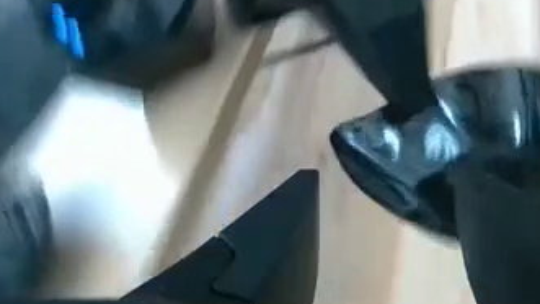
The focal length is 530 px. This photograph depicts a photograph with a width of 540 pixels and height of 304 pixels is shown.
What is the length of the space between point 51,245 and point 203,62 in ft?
0.403

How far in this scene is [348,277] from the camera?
1.143 ft

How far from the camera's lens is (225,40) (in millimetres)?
320

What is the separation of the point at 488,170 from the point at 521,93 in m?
0.031

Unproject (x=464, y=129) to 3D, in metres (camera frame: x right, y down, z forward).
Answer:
(0.066, -0.007, 0.174)

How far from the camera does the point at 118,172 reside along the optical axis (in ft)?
0.979

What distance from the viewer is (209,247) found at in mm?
74

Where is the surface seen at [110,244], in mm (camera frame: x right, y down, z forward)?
(-72, 41, 258)

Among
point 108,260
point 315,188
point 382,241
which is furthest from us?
point 382,241

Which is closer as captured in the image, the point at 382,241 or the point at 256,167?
the point at 382,241

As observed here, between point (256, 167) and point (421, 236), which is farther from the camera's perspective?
point (256, 167)

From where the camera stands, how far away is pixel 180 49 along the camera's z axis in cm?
29.6

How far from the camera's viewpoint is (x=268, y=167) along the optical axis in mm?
474

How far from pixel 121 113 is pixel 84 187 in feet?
0.183

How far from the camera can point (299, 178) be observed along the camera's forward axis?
102 millimetres

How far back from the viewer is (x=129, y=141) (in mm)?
313

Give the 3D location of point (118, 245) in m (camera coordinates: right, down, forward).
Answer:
(-0.067, 0.041, 0.253)

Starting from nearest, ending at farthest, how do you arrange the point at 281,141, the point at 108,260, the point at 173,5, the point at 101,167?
the point at 108,260, the point at 173,5, the point at 101,167, the point at 281,141

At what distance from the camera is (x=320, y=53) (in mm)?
536

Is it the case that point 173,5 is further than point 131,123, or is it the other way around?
point 131,123

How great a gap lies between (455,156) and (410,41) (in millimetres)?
45

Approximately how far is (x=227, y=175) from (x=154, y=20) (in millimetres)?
236

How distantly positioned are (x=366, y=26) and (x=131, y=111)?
0.647ft
